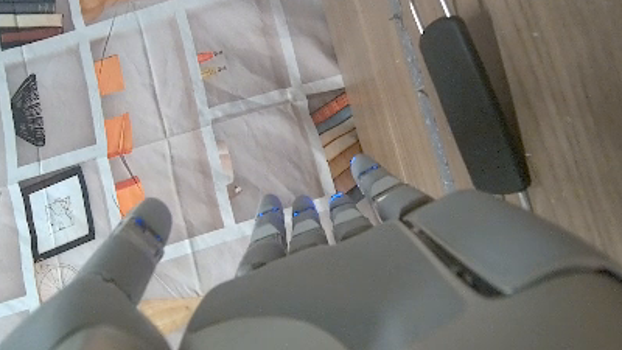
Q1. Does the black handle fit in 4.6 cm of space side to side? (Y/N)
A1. Y

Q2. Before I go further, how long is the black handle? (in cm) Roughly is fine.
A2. 9 cm

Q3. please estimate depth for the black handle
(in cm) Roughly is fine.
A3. 17 cm

